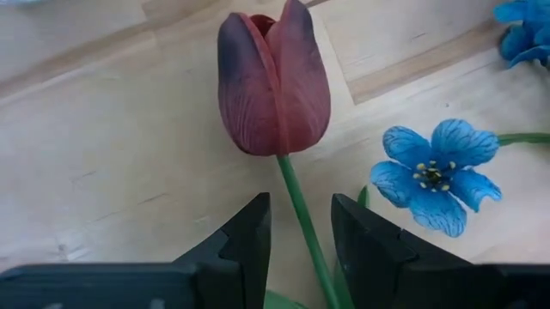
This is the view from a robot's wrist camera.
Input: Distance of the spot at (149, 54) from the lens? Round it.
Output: 0.10 meters.
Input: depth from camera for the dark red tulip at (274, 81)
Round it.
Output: 0.08 meters.
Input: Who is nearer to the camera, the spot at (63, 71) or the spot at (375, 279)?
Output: The spot at (375, 279).
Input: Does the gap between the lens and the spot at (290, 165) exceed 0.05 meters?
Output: Yes.
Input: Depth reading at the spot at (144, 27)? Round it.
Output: 0.10 meters.
